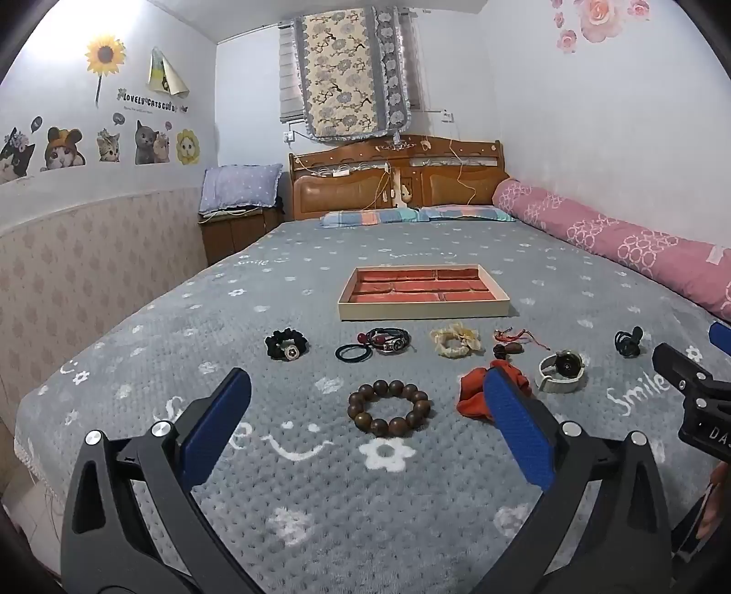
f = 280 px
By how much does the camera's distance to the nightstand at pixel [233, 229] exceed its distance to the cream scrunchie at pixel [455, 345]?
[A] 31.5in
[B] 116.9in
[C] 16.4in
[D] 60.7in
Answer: D
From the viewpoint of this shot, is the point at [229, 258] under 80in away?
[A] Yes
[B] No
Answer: A
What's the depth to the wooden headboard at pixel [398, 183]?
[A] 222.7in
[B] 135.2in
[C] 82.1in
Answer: C
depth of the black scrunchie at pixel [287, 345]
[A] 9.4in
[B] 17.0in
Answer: B
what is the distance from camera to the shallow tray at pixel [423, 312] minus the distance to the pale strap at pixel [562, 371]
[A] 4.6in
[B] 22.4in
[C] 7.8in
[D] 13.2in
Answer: C
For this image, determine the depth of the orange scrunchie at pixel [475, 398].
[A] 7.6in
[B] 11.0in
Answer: B
